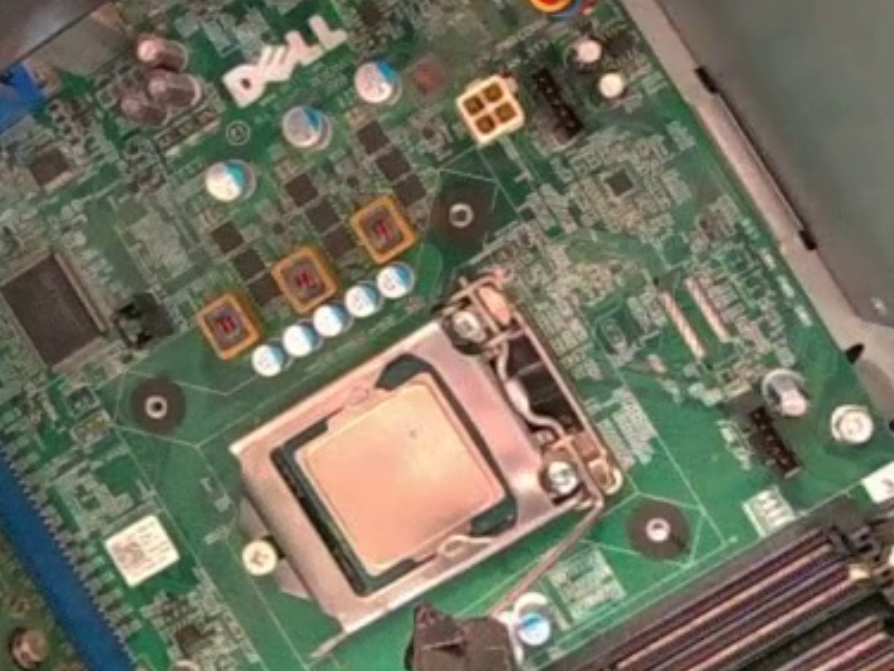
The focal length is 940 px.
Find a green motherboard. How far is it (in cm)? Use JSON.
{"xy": [122, 272], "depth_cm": 19.9}
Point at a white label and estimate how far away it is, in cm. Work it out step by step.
Position in the image: (139, 548)
Edges: (115, 565), (167, 536)
Span in the image = sqrt((167 - 115)^2 + (565 - 536)^2) = 60 px
Actual span ≈ 1.3 cm
Depth = focal length * actual span / span in the image = 940 * 1.3 / 60 = 20.4 cm
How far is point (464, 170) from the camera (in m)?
0.193
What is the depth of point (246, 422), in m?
0.198
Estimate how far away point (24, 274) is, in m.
0.199
